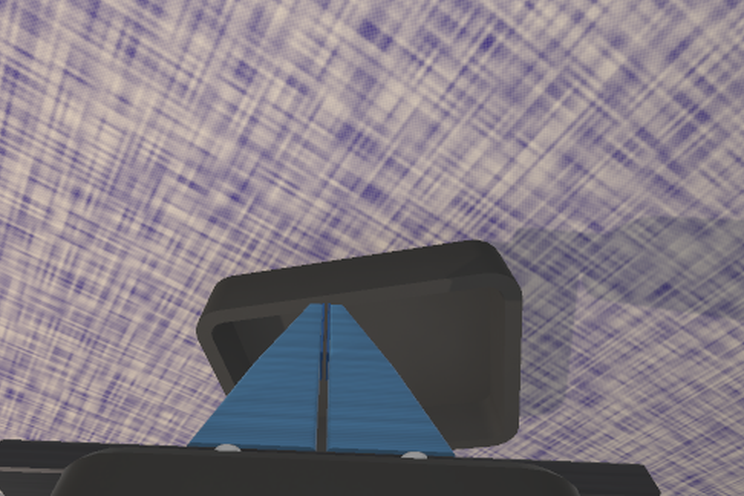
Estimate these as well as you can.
Input: Is the arm lined up on point (279, 282), give or take 2cm? Return JSON.
Output: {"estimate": false}
Input: does the tray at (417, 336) fall within 4cm of gripper tips
Return JSON.
Output: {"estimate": false}
Input: By how much should the gripper move forward to bring its tips level with point (279, 282) in centimeters? Return JSON.
Output: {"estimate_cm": 4.7}
Input: how much further does the gripper need to advance to be level with point (606, 420)
Measure in centimeters. Return JSON.
Output: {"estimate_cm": 4.9}
Input: Would point (181, 316) remain out ahead of the end effector after it moves 10cm forward? Return JSON.
Output: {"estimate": false}
